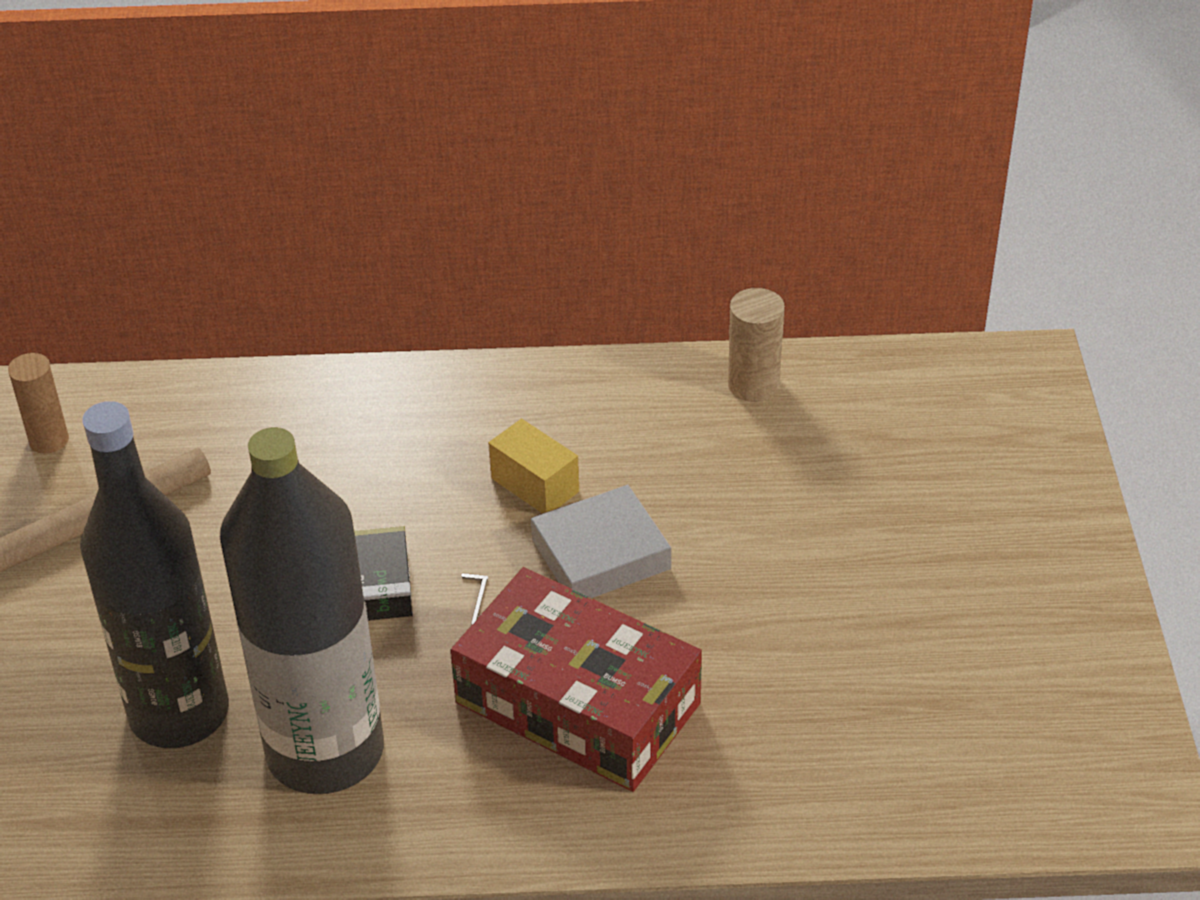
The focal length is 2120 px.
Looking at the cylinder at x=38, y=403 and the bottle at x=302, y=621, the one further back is the cylinder.
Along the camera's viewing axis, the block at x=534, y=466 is 1.71 m out.
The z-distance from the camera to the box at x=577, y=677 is 1.52 m.
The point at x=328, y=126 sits 2.12 m from the camera.
